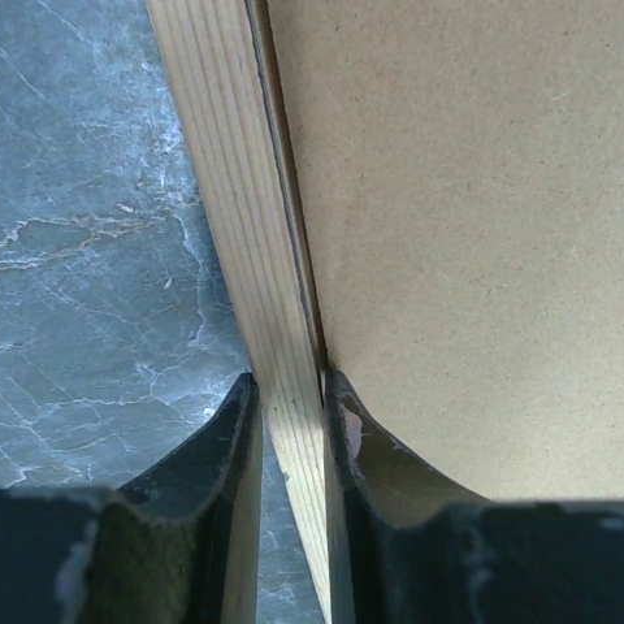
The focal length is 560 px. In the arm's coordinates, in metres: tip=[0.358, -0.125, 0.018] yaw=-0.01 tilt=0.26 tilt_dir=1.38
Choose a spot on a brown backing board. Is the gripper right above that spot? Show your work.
Brown backing board: at (570, 156)
Where the gripper would land: (293, 367)
Gap right in the picture ≈ 0.059 m
Gap up in the picture ≈ 0.061 m
Picture right, in the arm's axes = (cos(yaw), sin(yaw)) = (cos(-0.01), sin(-0.01)) = (1.000, -0.010)
Picture up, in the arm's axes = (-sin(yaw), cos(yaw)) = (0.010, 1.000)
Move = gap right * picture right + gap up * picture up = 0.059 * (1.000, -0.010) + 0.061 * (0.010, 1.000) = (0.060, 0.060) m
New position = tip + move = (0.358, -0.125) + (0.060, 0.060) = (0.418, -0.065) m
Distance to move = sqrt(0.060^2 + 0.060^2) = 0.085 m
Lined up (within 0.02 m)? 0.085 >= 0.02, so no
